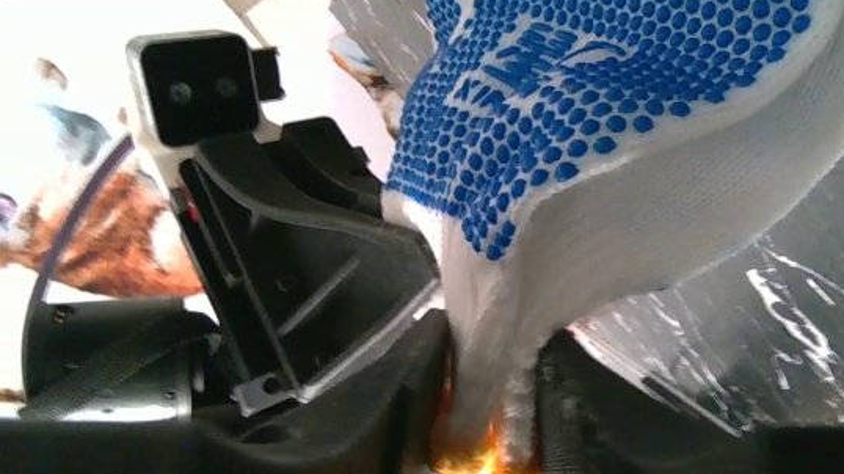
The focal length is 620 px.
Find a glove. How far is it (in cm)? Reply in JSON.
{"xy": [667, 32], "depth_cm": 10.7}
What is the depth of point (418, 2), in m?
0.352
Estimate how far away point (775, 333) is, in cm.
25.1
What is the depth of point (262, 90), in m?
0.262
